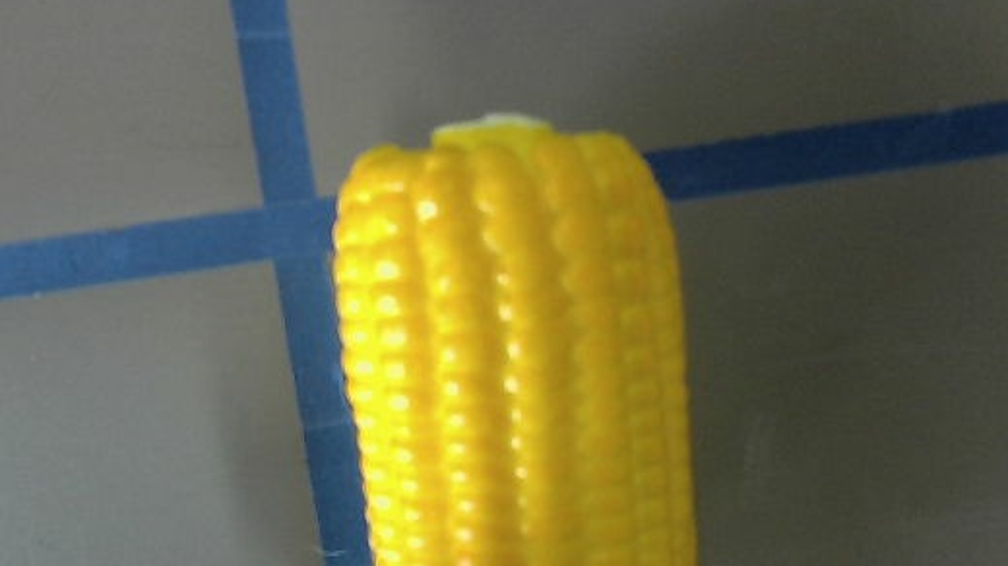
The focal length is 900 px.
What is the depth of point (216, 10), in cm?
16.0
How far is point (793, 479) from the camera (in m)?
0.175
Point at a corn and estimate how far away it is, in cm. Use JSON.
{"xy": [510, 278], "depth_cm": 11.2}
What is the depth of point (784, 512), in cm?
17.6
